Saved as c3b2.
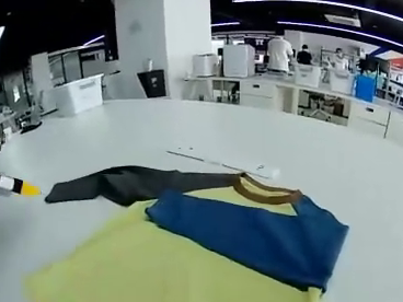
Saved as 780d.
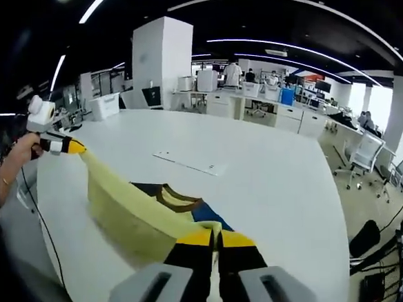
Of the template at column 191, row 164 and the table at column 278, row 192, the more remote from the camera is the template.
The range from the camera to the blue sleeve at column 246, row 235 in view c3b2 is 30.8cm.
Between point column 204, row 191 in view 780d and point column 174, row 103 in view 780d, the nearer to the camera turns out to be point column 204, row 191 in view 780d.
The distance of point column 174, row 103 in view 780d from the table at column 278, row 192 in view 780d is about 285.3cm.
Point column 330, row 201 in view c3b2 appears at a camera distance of 38.1cm.
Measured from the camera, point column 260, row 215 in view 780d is 31.3cm away.
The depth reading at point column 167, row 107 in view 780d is 278.2cm.
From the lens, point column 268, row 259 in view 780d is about 20.9cm away.
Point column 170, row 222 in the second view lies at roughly 11.8cm from the camera.
